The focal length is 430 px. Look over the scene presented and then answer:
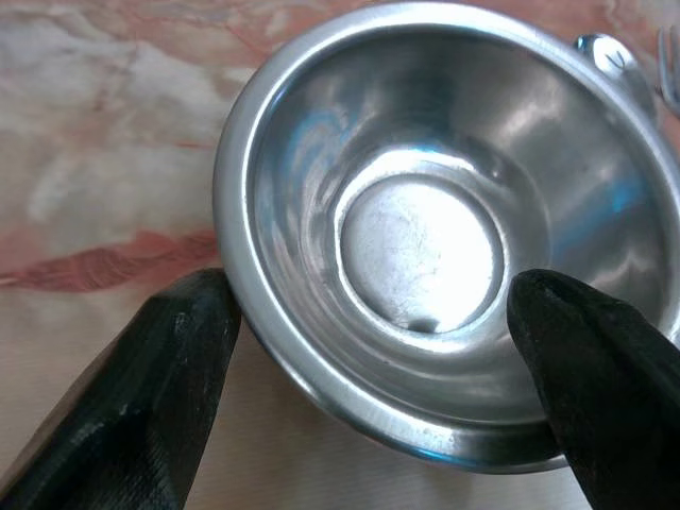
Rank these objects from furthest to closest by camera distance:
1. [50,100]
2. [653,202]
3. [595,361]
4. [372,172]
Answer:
[50,100] > [372,172] > [653,202] > [595,361]

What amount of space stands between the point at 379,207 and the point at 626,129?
7.2 cm

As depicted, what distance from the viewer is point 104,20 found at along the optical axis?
193 millimetres

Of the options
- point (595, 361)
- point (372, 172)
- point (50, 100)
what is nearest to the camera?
point (595, 361)

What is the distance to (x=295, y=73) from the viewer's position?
0.10 meters

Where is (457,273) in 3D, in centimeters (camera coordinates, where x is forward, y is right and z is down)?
(13.7, 3.6, 0.6)

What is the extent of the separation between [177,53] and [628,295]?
0.19 meters

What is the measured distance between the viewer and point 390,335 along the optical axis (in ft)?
0.40

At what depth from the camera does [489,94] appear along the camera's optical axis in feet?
0.43

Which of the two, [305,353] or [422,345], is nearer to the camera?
[305,353]

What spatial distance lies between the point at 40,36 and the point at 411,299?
7.56 inches

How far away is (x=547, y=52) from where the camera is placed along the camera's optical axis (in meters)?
0.12

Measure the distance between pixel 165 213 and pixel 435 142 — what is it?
0.09m

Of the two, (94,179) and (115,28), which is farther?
(115,28)

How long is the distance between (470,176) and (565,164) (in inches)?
1.13

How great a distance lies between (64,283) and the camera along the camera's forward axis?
0.13 m

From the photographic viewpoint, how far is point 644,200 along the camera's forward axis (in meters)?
0.12

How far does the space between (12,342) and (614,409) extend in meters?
0.15

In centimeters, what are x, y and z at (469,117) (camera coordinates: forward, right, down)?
(13.6, 4.0, -4.4)

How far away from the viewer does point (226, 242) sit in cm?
8.5

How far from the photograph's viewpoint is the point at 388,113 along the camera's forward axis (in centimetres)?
13.2

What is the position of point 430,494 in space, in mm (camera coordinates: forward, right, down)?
(111, 22, 62)

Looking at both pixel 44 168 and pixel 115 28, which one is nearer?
pixel 44 168
